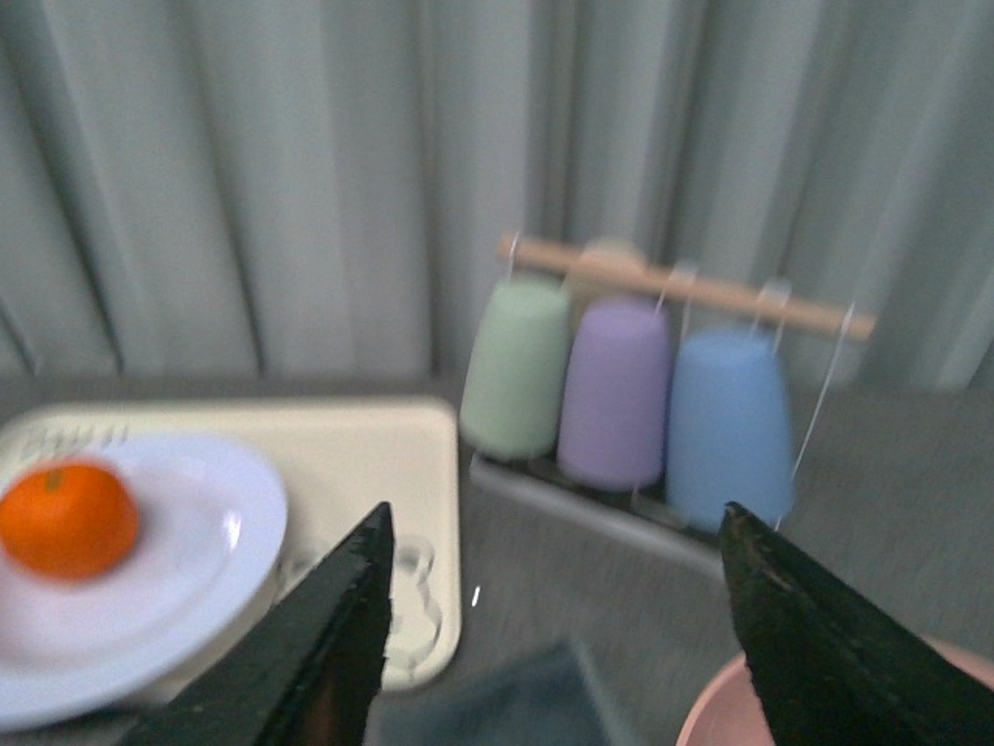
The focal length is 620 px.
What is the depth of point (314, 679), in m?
0.070
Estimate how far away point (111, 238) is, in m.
0.559
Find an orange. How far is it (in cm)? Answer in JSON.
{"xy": [67, 513], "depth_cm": 37.6}
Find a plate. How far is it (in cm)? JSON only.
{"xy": [81, 645], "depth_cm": 37.0}
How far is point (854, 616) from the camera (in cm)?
7.3
